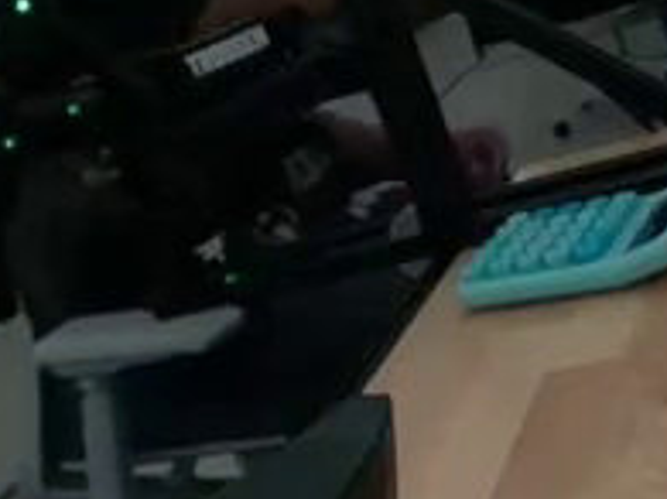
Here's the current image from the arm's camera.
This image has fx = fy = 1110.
> How distant is the surface at column 648, row 428 from the surface at column 569, row 374?
Options: 2.2 cm | 7.9 cm | 4.2 cm | 14.9 cm
7.9 cm
> How distant is the surface at column 182, row 275 from the surface at column 490, row 281?
Options: 64.2 cm | 31.8 cm
31.8 cm
> How distant is the surface at column 381, row 268 from the surface at column 538, row 367?
Options: 13.1 cm | 27.8 cm | 58.9 cm | 124.6 cm
27.8 cm
> Give the depth of the surface at column 490, row 281 relative to the camera.
Options: 33.2 cm | 66.7 cm
66.7 cm
> Which of the surface at column 285, row 186 and the surface at column 569, row 374 is the camera farther from?
Options: the surface at column 285, row 186 | the surface at column 569, row 374
the surface at column 285, row 186
